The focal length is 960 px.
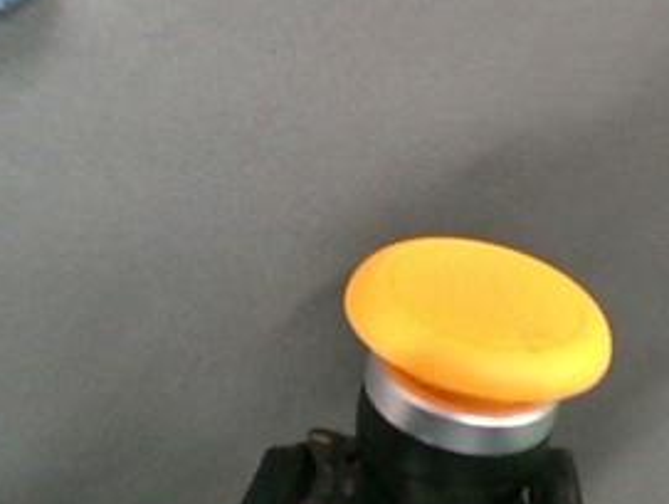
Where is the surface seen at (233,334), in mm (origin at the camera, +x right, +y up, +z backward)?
(-18, -15, -185)

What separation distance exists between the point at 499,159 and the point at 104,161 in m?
0.07

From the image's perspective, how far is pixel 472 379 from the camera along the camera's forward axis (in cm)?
13.1

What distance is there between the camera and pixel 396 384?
0.14m

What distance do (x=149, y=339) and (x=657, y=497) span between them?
0.368 ft

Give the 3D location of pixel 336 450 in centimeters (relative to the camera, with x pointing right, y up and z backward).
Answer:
(0.1, -3.2, -15.9)

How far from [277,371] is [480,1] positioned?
0.262 feet

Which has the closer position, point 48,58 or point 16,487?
point 48,58

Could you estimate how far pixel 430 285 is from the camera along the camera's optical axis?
145mm

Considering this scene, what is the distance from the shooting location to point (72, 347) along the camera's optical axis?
0.607ft

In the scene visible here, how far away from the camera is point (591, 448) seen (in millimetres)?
198

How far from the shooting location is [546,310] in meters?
0.14

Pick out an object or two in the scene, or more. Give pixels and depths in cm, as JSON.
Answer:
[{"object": "yellow-capped button", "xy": [477, 324], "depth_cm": 13.8}]

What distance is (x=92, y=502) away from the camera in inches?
7.85

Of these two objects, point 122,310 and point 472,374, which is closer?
point 472,374

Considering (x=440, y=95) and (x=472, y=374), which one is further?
(x=440, y=95)

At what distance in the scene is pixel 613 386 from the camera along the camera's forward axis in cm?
19.2
